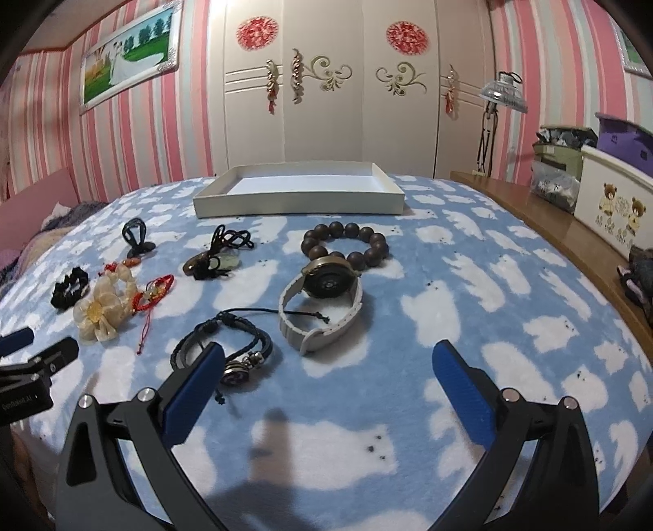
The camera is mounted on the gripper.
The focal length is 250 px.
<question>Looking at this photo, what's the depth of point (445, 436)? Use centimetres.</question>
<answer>10.9 centimetres</answer>
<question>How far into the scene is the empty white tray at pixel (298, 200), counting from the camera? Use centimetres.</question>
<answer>35.7 centimetres</answer>
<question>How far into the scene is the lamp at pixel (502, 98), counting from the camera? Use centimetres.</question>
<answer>54.4 centimetres</answer>
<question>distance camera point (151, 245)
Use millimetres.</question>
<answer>284 millimetres</answer>
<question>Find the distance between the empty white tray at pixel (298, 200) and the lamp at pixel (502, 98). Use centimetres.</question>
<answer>81.4 centimetres</answer>
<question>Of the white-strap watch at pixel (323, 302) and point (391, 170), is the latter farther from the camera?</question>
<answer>yep</answer>
